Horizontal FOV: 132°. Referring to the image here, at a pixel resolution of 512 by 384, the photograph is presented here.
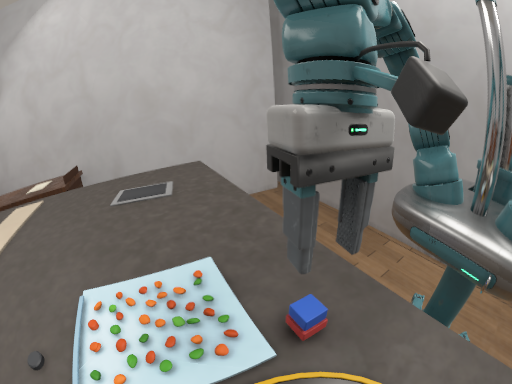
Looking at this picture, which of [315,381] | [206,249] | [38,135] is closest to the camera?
[315,381]

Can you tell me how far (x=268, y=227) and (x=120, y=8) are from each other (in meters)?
2.57

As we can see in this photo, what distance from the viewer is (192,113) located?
222.0cm

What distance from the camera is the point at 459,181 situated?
39.1 centimetres

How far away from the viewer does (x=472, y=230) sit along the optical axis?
299 mm

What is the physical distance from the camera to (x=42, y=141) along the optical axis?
1477 mm

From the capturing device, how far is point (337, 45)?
106 mm

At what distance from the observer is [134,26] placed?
158.7cm

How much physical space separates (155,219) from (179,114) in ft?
5.74

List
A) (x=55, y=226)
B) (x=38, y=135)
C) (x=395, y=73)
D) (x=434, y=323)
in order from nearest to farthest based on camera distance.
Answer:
(x=434, y=323), (x=395, y=73), (x=55, y=226), (x=38, y=135)

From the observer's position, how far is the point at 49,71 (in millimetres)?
1292

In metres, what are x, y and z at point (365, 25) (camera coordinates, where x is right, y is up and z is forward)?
(0.067, 0.102, 0.098)

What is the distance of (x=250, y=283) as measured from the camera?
444 mm

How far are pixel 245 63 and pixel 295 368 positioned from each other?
106.57 inches

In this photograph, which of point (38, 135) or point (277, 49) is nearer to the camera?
point (38, 135)

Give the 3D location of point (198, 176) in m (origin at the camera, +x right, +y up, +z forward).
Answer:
(-0.313, 0.084, 1.183)

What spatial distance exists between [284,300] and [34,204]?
5.007 feet

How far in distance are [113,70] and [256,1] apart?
187.7 cm

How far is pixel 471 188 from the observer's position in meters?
0.49

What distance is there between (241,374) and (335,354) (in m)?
0.15

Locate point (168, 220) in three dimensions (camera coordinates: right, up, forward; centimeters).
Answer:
(-30.2, -9.8, 72.4)

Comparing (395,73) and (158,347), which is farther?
(395,73)

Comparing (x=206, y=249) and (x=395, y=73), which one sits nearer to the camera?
(x=395, y=73)
